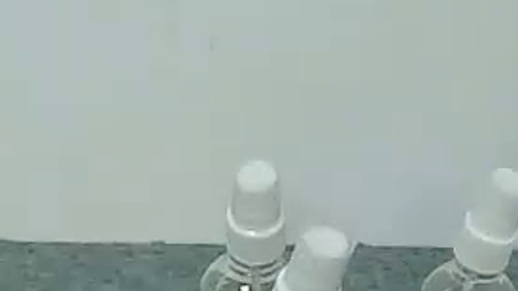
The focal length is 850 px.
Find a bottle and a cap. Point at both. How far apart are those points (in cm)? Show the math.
Bottle: pixel (471, 286), depth ≈ 41.6 cm
Cap: pixel (484, 240), depth ≈ 39.6 cm
Offset in the image plane ≈ 2.3 cm
Depth offset = 41.6 - 39.6 = 2.0 cm
Straight-line distance = √(offset in the image plane² + depth offset²) = √(2.3² + 2.0²) = 3.0 cm
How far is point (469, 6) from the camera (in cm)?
52.7
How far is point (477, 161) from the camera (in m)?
0.585
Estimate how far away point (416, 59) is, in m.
0.539
